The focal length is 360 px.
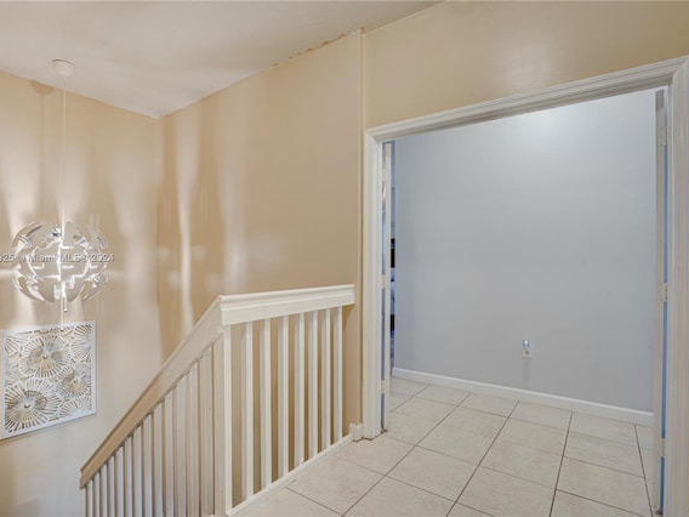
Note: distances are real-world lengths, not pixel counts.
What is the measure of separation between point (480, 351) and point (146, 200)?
3.67 metres

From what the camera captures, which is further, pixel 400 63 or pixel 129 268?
pixel 129 268

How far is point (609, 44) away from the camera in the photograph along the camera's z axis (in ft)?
5.37

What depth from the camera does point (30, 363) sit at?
3.06 metres

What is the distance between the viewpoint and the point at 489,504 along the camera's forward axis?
5.56 ft

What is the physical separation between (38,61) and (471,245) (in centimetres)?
375

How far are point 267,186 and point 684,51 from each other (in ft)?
8.17

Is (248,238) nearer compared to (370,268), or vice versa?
(370,268)

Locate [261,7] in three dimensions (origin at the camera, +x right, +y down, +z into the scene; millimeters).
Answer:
(-497, -1498, 2177)

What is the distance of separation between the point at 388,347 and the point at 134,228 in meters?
2.99

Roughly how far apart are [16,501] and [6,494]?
11 cm

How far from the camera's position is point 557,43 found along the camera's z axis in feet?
5.78

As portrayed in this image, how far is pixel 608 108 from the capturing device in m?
2.59

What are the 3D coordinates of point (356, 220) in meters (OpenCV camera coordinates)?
(0.07, -0.25, 2.35)

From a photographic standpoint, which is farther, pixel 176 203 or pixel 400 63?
pixel 176 203

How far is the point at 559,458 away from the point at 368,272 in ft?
5.06

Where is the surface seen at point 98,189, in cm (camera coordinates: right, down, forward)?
(-238, -66, 354)

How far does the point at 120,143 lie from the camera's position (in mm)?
3693

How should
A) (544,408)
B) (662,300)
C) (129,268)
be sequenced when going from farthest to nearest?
(129,268) → (544,408) → (662,300)

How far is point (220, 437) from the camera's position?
1.59 metres

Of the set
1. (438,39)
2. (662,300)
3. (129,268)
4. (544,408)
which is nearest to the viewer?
(662,300)

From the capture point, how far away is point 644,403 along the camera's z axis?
2486 mm

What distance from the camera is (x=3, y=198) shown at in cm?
297
